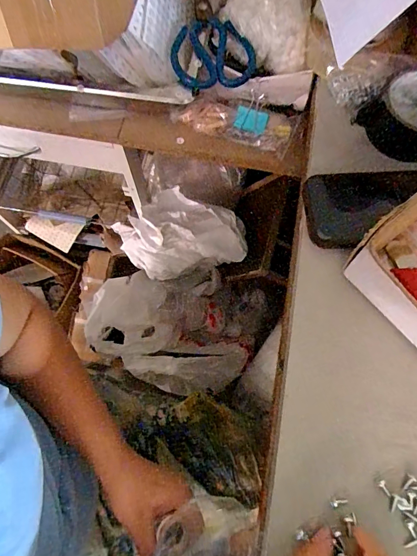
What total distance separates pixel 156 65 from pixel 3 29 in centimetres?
18.4

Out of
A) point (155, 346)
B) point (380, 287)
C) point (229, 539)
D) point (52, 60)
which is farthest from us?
point (155, 346)

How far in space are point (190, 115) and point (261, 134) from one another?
0.105 meters

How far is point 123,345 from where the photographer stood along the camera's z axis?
67.3cm

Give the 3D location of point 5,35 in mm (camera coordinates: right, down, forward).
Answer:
(-249, -297, 435)

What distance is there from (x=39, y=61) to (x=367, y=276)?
0.484 m

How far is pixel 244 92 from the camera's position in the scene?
0.483m

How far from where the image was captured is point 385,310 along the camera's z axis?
342mm

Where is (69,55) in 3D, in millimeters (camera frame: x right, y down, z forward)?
(-175, -281, 451)

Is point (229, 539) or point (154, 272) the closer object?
point (229, 539)

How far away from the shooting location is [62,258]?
1.061 m

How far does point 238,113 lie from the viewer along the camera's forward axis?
487 mm

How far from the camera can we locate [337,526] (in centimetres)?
29.9

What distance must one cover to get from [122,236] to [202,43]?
453 mm

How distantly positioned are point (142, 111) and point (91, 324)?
1.219 feet

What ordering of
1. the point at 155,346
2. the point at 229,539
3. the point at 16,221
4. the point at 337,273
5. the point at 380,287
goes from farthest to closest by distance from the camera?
the point at 16,221 > the point at 155,346 > the point at 229,539 > the point at 337,273 > the point at 380,287

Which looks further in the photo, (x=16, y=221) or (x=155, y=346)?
(x=16, y=221)

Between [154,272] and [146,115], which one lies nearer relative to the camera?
[146,115]

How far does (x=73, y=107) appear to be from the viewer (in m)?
0.525

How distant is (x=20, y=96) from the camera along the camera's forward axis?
0.532 meters

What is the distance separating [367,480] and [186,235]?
0.495 metres

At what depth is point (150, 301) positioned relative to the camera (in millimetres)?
710

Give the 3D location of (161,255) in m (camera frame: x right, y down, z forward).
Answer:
(-0.091, -0.044, 0.712)
